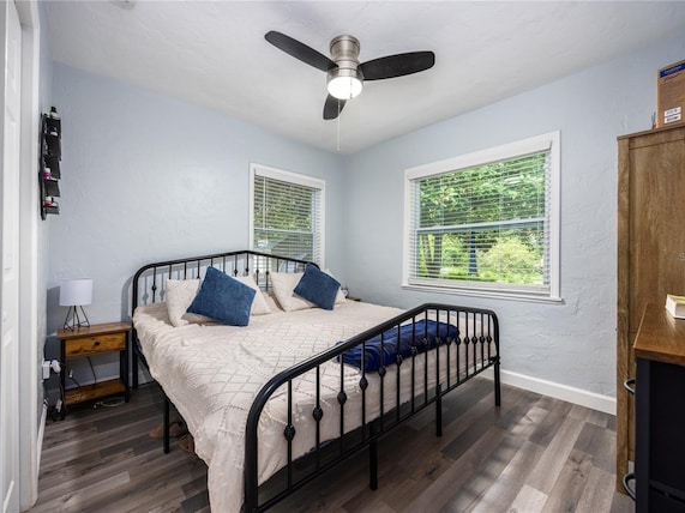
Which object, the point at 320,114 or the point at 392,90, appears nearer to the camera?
the point at 392,90

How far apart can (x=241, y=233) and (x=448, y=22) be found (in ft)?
8.88

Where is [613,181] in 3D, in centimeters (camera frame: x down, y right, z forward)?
(-58, 209, 246)

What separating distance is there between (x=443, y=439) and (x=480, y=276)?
1.72 meters

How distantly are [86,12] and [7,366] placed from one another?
7.05 feet

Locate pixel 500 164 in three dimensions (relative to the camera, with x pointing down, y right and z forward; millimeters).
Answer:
(-902, 1552, 3124)

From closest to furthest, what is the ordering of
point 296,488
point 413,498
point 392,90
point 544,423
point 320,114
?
point 296,488 < point 413,498 < point 544,423 < point 392,90 < point 320,114

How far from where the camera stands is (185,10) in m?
1.97

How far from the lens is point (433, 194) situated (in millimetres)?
3702

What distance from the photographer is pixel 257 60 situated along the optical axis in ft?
8.10

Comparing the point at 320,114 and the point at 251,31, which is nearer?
the point at 251,31

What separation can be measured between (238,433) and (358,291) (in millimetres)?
3403

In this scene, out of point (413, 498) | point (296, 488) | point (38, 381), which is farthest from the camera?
point (38, 381)

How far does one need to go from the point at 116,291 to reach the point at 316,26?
2689mm

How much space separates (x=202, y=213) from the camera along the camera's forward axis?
331 centimetres

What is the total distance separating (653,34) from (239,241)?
384 centimetres

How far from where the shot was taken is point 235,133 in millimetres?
3544

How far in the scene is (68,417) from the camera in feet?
7.58

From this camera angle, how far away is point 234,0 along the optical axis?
1.89 meters

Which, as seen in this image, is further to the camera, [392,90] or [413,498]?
[392,90]

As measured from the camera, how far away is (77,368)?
262 centimetres

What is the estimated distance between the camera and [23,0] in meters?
1.42

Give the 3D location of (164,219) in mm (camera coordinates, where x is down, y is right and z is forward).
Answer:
(-357, -1733, 3076)
